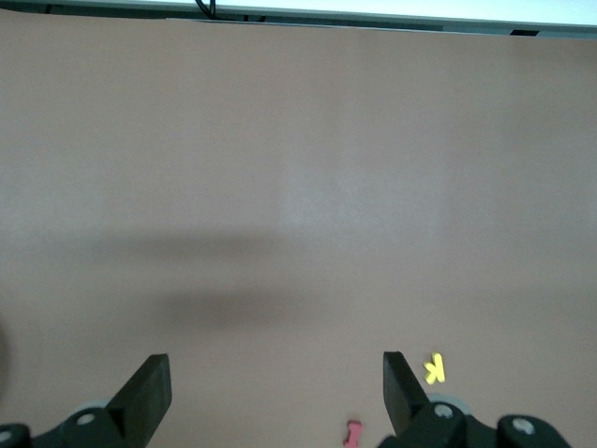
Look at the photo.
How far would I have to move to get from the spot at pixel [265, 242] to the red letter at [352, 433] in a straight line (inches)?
Roughly 9.6 in in a straight line.
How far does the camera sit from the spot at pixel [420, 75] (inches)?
It's about 16.9 in away.
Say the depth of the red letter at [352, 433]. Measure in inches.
Roughly 16.4 in.
